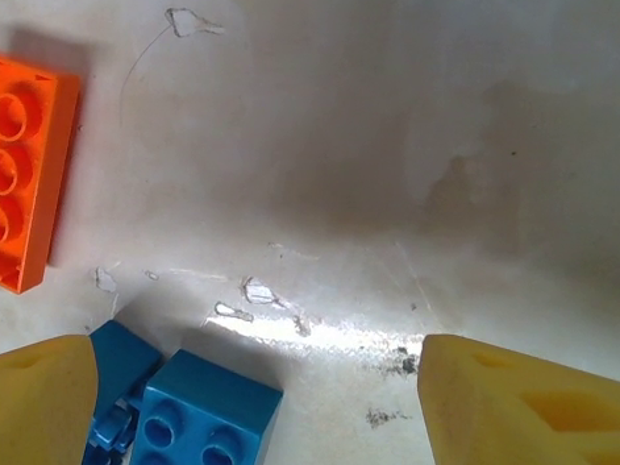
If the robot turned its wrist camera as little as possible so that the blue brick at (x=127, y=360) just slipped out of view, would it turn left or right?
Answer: right
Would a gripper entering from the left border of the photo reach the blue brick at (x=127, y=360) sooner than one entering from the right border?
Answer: yes
